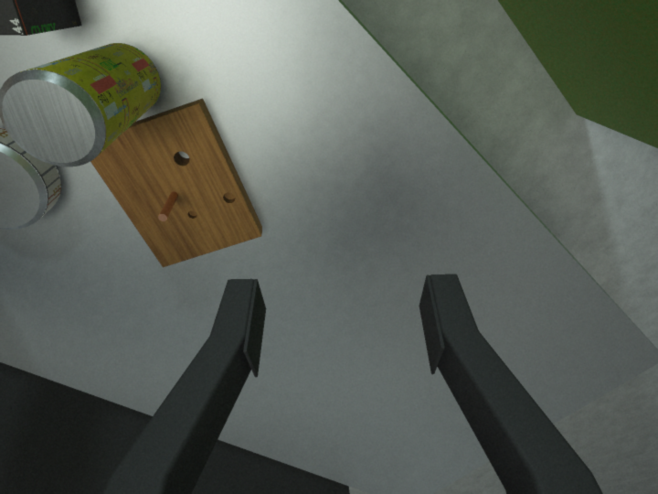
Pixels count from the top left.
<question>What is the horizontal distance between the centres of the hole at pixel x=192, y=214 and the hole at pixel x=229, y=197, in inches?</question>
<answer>Approx. 1.6 inches.</answer>
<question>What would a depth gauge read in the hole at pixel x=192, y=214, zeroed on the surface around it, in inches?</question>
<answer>Approx. 0.2 inches.</answer>
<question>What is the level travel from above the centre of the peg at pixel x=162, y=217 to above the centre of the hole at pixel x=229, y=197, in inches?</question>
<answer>Approx. 2.0 inches.</answer>
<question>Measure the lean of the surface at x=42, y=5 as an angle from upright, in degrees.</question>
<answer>Approx. 0°.</answer>
